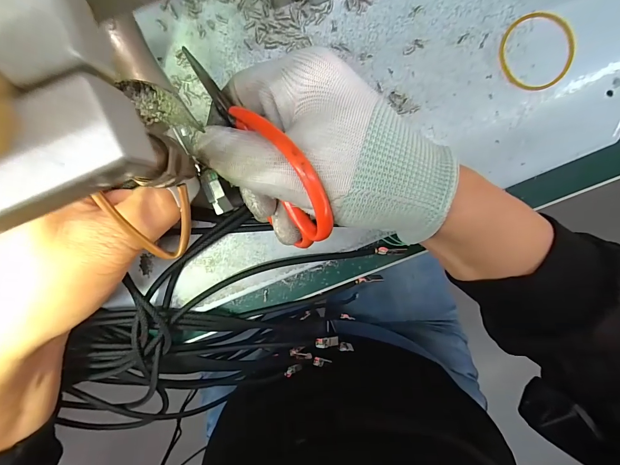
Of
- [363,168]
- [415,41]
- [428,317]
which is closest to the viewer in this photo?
[363,168]

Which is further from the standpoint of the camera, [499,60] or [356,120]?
[499,60]

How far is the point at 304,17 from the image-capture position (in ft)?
0.66

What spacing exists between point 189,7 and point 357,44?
4.21 inches

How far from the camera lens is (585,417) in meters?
0.19

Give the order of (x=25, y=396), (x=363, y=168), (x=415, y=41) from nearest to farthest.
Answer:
(x=363, y=168), (x=25, y=396), (x=415, y=41)

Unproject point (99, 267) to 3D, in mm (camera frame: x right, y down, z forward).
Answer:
(-90, 15, 138)

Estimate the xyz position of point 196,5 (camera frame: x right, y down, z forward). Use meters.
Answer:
(-0.070, -0.141, 0.200)

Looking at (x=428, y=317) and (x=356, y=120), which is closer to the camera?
(x=356, y=120)

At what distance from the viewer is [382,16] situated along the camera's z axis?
0.20 m

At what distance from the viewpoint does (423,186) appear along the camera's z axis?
137mm

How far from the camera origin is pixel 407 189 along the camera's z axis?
0.14m

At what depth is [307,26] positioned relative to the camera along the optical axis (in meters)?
0.20

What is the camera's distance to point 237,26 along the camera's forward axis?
202 millimetres

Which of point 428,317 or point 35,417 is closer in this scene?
point 35,417

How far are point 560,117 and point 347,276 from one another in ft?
0.56

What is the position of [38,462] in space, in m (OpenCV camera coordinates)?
(-0.159, 0.134, 0.191)

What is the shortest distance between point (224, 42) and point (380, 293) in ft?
1.16

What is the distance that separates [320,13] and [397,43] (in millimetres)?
52

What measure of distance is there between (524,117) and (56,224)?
0.869 ft

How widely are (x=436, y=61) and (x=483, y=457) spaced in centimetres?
32.3

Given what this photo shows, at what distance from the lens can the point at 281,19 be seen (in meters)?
0.20

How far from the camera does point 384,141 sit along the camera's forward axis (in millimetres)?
135
